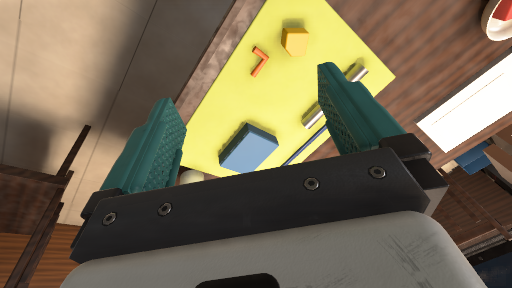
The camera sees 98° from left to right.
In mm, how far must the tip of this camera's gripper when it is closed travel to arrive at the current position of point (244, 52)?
412

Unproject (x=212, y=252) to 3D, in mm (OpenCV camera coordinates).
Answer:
(-10, 26, 53)

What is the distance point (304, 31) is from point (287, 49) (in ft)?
0.17

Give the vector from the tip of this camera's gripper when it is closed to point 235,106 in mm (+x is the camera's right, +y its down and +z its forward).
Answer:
(-50, -73, 464)

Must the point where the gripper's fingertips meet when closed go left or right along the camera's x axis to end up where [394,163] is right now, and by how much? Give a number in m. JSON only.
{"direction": "right", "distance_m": 0.045}

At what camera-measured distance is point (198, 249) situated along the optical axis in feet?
0.18

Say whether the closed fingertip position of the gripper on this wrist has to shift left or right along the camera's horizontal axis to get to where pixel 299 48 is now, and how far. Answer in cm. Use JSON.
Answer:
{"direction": "right", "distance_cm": 10.3}

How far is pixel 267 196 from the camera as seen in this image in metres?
0.06

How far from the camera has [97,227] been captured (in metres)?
0.07

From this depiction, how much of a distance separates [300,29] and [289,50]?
5.1 cm

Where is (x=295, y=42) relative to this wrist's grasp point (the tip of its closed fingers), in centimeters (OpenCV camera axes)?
(9.2, -19.1, 33.5)

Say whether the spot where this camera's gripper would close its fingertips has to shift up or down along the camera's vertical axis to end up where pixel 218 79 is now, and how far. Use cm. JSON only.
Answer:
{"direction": "up", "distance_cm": 13.0}

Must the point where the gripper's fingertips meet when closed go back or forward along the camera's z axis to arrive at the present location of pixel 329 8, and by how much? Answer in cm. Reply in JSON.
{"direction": "forward", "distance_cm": 33.9}

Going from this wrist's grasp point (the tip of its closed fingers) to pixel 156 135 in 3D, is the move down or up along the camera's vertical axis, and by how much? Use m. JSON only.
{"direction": "down", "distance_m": 0.025}

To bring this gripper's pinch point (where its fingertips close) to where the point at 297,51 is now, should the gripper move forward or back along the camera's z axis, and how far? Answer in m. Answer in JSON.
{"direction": "forward", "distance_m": 0.349}

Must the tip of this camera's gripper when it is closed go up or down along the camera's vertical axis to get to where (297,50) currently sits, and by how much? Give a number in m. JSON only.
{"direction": "up", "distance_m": 0.179}

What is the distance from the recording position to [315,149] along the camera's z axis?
804 mm

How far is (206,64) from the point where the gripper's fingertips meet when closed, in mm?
428

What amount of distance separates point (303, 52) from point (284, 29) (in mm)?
65

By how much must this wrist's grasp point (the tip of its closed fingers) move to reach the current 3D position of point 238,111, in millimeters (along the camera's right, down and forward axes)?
(-43, -62, 478)
